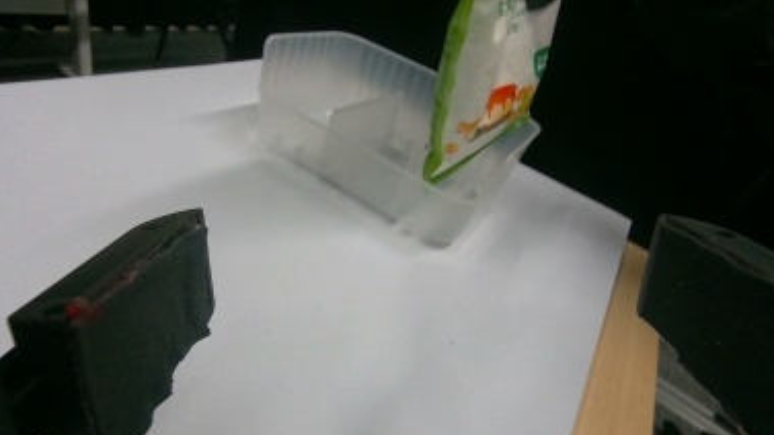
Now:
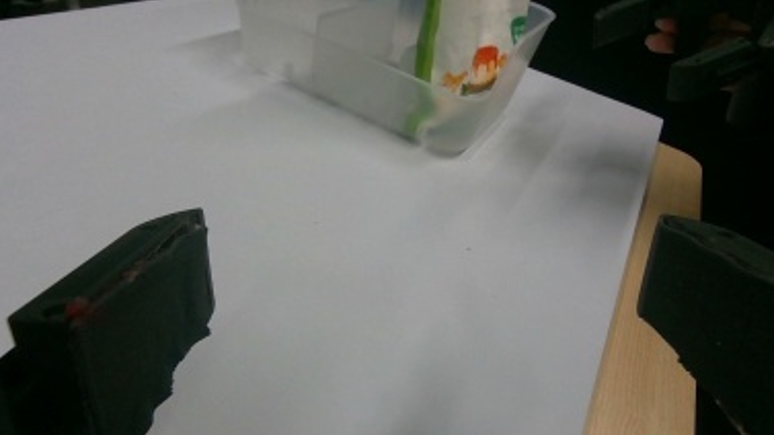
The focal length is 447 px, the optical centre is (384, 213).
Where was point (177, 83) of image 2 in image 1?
[196, 155]
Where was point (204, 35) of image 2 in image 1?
[222, 108]
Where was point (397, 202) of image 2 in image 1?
[390, 290]
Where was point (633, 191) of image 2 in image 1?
[601, 292]
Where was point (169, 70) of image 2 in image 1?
[189, 142]
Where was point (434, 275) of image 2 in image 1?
[420, 367]
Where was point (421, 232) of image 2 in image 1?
[410, 323]
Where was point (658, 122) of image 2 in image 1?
[627, 222]
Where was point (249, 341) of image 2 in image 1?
[252, 424]
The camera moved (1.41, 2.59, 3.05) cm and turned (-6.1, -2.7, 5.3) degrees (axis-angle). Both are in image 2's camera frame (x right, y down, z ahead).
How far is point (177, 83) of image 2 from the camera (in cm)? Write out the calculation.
Match in image 1: (196, 155)
Lens distortion: small
Corrected for the turn = (196, 155) rotated by (6.1, 2.7, -5.3) degrees = (211, 124)
Shift in y = 124 - 83 = 41 px
Pixels from centre = 124 - 213 = -89 px
Depth = (focal length × move down - pixels from centre × move ahead) / shift = (447 × 2.59 - (-89) × 3.05) / 41 = (1157.73 - (-271.45)) / 41 = 1429.18 / 41 = 34.9 cm
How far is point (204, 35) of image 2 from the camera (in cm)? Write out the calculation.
Match in image 1: (222, 108)
Lens distortion: small
Corrected for the turn = (222, 108) rotated by (6.1, 2.7, -5.3) degrees = (230, 73)
Shift in y = 73 - 35 = 38 px
Pixels from centre = 73 - 213 = -140 px
Depth = (focal length × move down - pixels from centre × move ahead) / shift = (447 × 2.59 - (-140) × 3.05) / 38 = (1157.73 - (-427)) / 38 = 1584.73 / 38 = 41.7 cm
